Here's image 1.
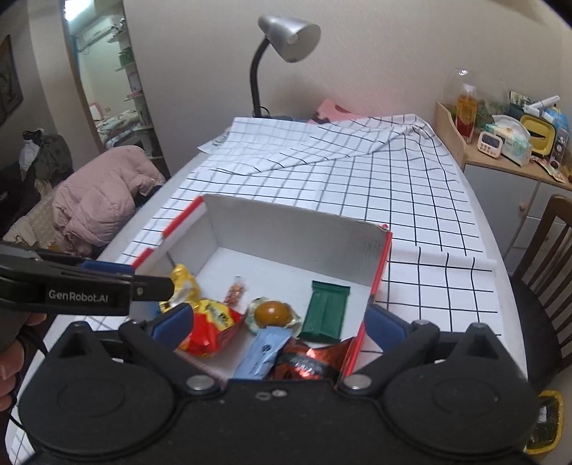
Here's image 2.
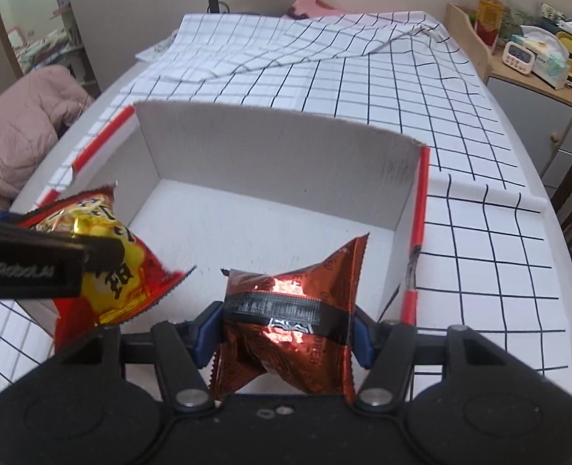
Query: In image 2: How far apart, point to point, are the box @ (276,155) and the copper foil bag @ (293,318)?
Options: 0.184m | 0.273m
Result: 0.184m
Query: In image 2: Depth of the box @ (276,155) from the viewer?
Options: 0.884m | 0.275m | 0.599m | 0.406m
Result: 0.275m
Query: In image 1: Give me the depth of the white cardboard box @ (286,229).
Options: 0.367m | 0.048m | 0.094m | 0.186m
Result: 0.367m
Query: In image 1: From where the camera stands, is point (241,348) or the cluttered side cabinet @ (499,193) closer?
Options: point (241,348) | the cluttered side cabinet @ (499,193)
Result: point (241,348)
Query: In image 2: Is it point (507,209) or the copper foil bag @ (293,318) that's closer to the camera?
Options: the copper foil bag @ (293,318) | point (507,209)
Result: the copper foil bag @ (293,318)
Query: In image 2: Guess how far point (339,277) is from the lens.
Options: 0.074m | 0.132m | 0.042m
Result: 0.132m
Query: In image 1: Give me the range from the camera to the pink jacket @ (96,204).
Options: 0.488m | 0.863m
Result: 0.863m
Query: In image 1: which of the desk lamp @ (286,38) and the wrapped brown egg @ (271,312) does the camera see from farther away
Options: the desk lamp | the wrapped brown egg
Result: the desk lamp
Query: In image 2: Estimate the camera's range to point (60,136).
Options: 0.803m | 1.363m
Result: 0.803m
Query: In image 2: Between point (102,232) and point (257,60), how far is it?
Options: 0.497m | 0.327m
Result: 0.497m
